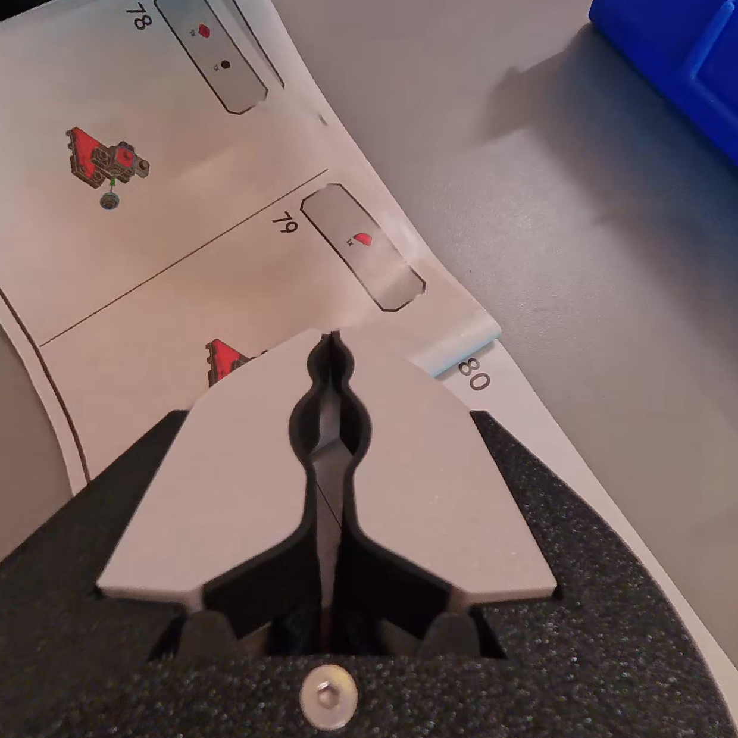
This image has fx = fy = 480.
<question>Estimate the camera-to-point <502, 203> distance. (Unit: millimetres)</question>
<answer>166</answer>
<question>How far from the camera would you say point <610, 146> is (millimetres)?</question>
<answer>172</answer>
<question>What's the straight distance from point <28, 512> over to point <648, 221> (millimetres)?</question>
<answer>215</answer>
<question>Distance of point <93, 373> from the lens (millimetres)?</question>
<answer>148</answer>
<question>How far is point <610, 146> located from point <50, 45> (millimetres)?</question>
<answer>215</answer>
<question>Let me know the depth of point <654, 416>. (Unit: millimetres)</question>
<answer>144</answer>
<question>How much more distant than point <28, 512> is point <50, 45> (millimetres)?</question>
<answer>41</answer>
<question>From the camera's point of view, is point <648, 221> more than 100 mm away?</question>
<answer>Yes.</answer>
